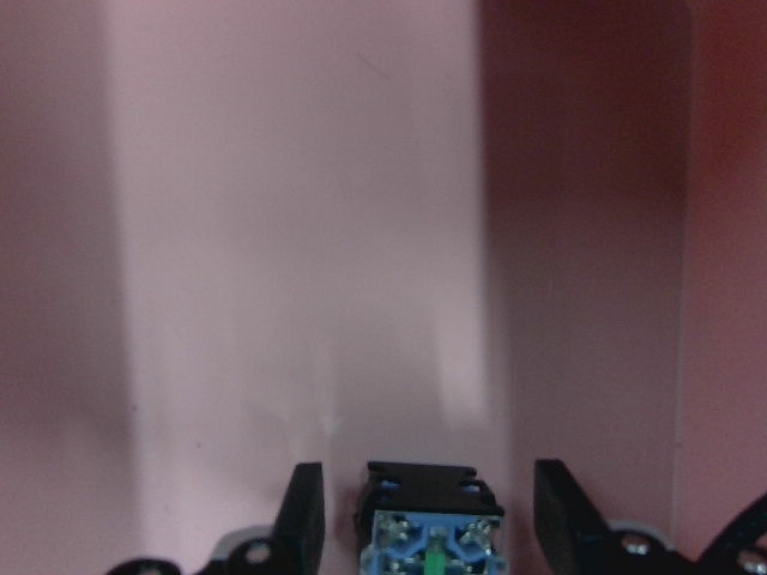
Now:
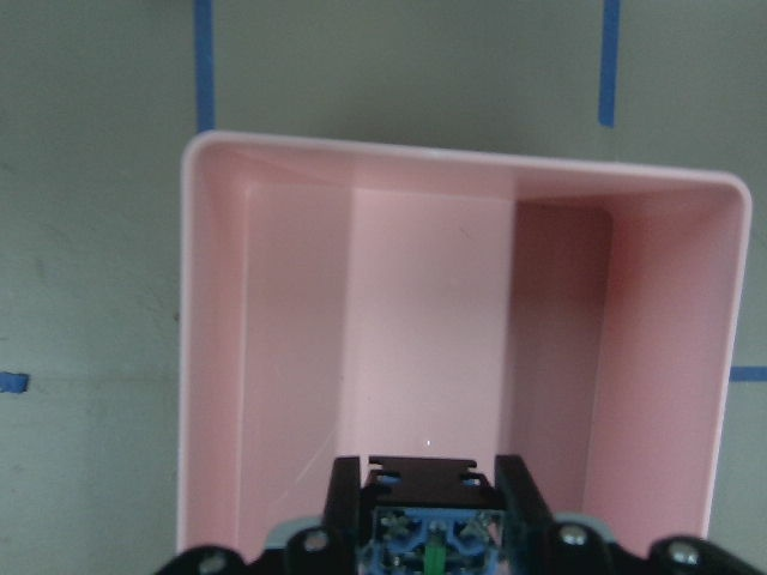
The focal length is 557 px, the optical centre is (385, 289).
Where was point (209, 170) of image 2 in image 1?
out of view
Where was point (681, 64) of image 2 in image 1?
out of view
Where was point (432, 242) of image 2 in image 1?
[301, 94]
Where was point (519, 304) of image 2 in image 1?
[506, 215]
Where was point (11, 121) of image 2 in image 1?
out of view
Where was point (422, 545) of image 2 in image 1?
moved
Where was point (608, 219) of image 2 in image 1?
[679, 15]
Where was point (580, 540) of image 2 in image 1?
on the gripper
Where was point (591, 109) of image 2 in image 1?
out of view
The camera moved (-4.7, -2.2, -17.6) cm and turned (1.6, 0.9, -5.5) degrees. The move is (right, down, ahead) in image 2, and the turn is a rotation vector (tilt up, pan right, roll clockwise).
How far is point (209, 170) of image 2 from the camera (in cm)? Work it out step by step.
Match in image 1: out of view, so can't triangulate
Depth by eye ≈ 23.5 cm
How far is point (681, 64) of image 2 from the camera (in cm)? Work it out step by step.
Match in image 1: out of view, so can't triangulate
Depth by eye ≈ 32.8 cm
